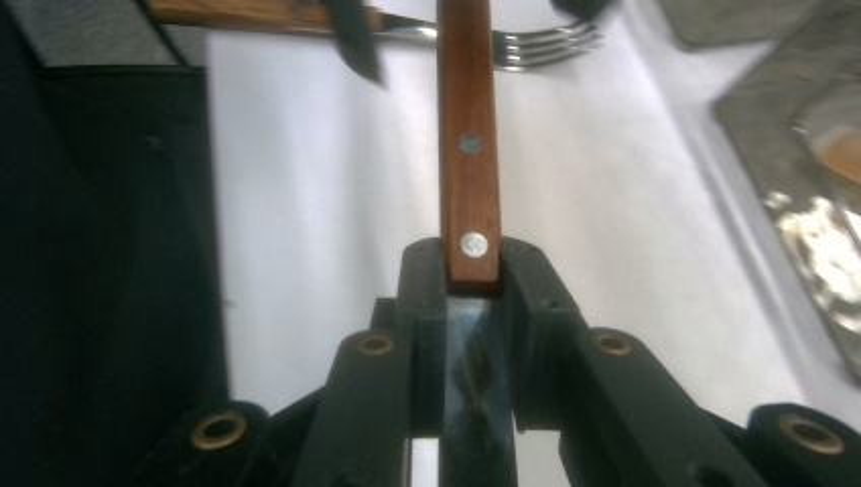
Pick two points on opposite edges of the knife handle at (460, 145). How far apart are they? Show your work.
True span ≈ 1.1 cm
Edge pixels: (439, 146), (494, 145)
Span in pixels = √((494 - 439)² + (146 - 145)²) = 55 px
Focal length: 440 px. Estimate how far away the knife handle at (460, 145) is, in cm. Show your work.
Depth = focal length × true span / span in pixels = 440 × 1.1 / 55 = 8.8 cm
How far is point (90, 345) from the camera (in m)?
0.160
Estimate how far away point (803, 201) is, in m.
0.189
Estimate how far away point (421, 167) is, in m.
0.189
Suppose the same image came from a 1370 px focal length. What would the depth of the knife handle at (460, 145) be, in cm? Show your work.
Depth = focal length × true span / span in pixels = 1370 × 1.1 / 55 = 27.4 cm
